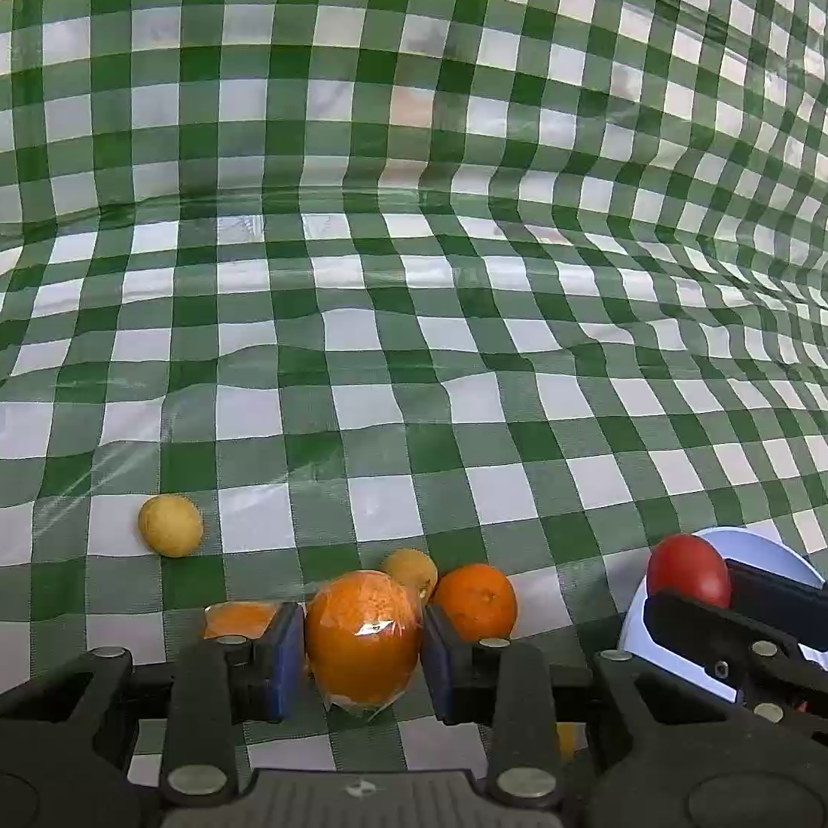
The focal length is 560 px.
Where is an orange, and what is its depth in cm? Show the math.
Location: (362, 622)
Edge pixels: (360, 571), (364, 707)
Span in the image = sqrt((364 - 360)^2 + (707 - 571)^2) = 136 px
Actual span ≈ 3.6 cm
Distance from the camera = focal length * actual span / span in the image = 560 * 3.6 / 136 = 14.8 cm
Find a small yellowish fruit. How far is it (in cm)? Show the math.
Location: (169, 523)
Edge pixels: (170, 494), (170, 556)
Span in the image = 556 - 494 = 62 px
Actual span ≈ 2.6 cm
Distance from the camera = focal length * actual span / span in the image = 560 * 2.6 / 62 = 23.5 cm
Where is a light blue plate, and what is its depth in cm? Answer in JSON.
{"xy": [738, 544], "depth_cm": 25.5}
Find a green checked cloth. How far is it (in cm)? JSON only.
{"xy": [537, 279], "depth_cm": 37.4}
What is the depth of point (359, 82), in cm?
32.1
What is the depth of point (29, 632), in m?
0.20
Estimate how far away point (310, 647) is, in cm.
14.1
